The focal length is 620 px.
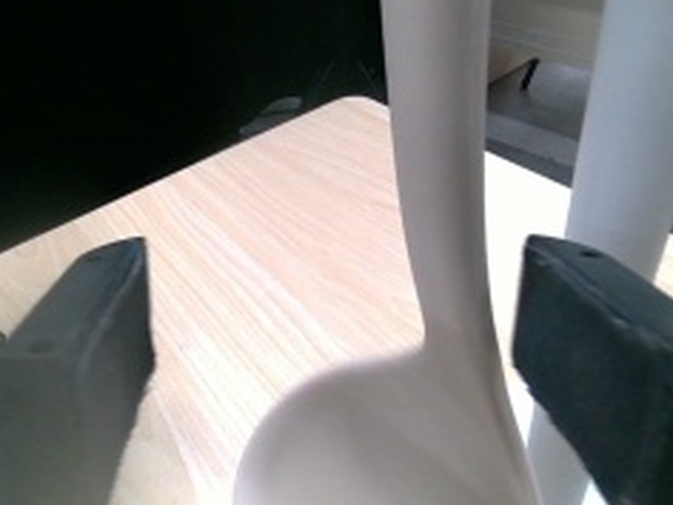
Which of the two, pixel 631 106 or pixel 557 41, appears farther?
pixel 557 41

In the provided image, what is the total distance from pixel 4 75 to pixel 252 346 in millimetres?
595

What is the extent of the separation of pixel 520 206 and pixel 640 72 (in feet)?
1.253

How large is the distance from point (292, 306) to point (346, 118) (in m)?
0.260

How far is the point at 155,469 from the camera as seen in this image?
318 millimetres

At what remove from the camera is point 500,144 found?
1.823m

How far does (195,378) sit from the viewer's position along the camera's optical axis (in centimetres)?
36.6

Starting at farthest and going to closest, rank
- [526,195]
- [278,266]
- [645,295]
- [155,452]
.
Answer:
[526,195], [278,266], [155,452], [645,295]

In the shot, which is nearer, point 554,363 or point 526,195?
point 554,363

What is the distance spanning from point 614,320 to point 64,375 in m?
0.067

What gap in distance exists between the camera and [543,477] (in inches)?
7.13

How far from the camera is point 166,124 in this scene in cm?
94.7

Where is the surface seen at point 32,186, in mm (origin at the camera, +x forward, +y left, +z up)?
(835, 428, 93)

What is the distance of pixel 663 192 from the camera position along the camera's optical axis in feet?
0.390

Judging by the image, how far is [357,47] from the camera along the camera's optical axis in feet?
3.843

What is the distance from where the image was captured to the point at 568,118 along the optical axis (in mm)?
1891

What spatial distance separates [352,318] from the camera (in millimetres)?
397

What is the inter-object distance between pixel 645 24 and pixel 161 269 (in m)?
0.394

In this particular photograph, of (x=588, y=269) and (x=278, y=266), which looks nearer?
(x=588, y=269)

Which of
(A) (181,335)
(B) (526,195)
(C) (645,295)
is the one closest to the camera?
(C) (645,295)

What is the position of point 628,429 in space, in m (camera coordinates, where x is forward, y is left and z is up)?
(0.080, -0.036, -0.022)

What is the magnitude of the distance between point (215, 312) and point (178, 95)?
0.625 m

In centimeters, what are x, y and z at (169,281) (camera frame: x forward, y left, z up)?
(43.8, 12.0, -2.0)
